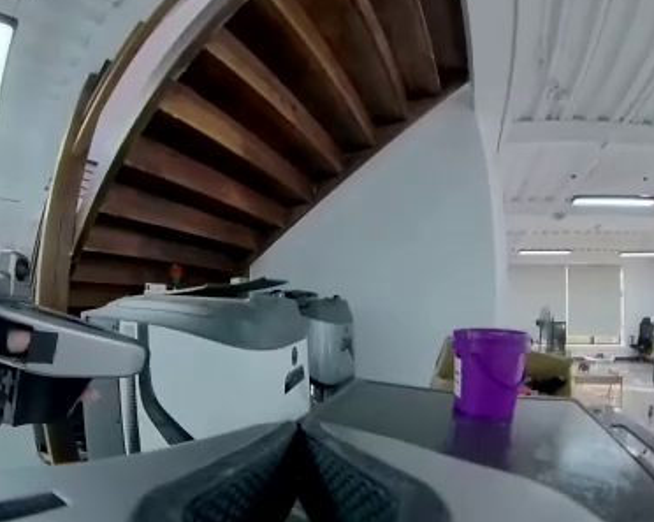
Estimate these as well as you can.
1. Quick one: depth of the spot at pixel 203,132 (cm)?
About 106.5 cm.
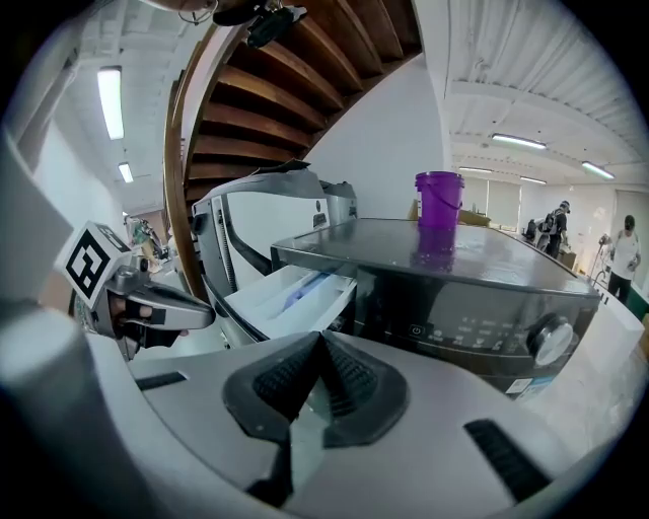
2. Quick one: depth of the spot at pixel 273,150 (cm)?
About 143.0 cm.
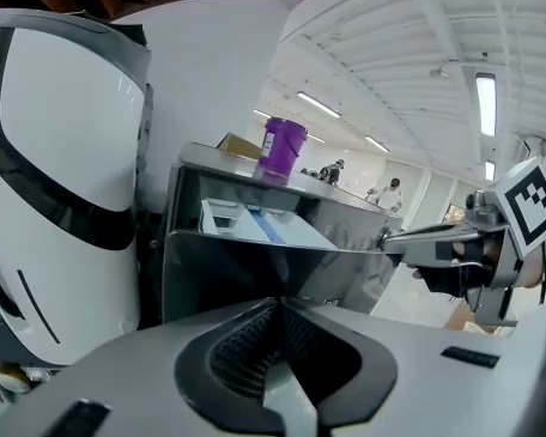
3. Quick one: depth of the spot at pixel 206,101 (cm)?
About 130.4 cm.
